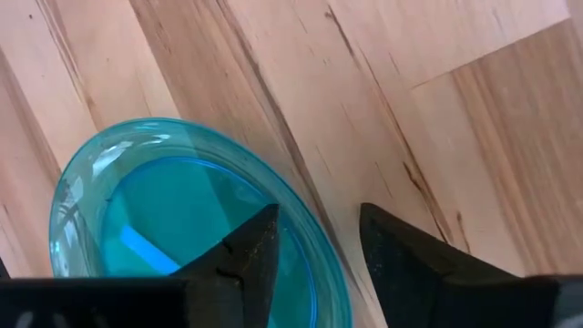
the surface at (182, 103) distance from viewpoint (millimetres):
127
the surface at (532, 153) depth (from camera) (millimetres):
88
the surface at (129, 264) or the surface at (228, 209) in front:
surface at (228, 209)
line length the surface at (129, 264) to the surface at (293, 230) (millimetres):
100
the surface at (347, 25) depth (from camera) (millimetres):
99
